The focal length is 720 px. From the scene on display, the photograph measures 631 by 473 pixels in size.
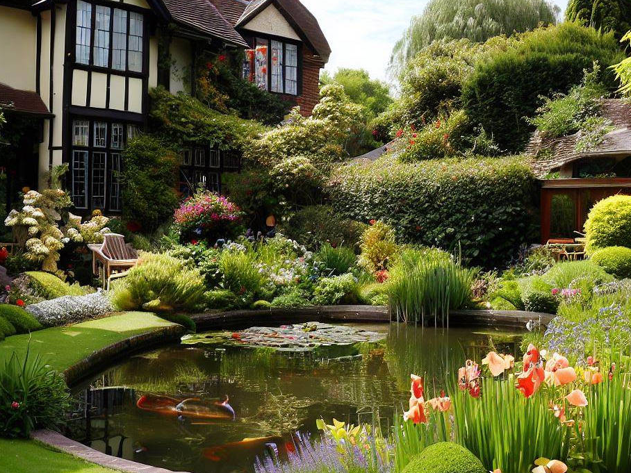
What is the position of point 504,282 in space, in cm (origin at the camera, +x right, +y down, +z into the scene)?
(361, 88, 1375)

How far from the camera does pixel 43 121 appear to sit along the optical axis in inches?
669

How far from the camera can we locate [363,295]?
13.5 m

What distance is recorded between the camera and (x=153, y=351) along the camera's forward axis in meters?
9.72

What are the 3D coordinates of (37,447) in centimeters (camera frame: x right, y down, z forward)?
(-201, 152, 518)

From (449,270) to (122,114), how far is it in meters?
9.54

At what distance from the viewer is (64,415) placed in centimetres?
608

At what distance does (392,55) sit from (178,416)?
29857 mm

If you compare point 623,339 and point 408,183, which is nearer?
point 623,339

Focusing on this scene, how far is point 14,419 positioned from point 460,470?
3653mm

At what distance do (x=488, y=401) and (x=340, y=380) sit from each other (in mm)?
4703

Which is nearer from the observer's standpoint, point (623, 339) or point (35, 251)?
point (623, 339)

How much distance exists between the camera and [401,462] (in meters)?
3.71

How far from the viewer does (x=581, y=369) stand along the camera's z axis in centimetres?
383

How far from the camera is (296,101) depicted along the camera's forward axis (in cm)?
2361

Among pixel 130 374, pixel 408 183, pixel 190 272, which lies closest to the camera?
pixel 130 374

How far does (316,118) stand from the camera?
20.4m

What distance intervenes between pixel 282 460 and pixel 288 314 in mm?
7408

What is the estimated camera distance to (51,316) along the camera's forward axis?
982 cm

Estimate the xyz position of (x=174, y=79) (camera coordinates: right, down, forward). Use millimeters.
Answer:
(-3825, -4269, 19553)

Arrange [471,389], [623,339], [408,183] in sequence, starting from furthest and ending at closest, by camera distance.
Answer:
[408,183] > [623,339] > [471,389]

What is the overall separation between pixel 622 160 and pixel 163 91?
11.7 m

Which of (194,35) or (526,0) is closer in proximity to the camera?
(194,35)
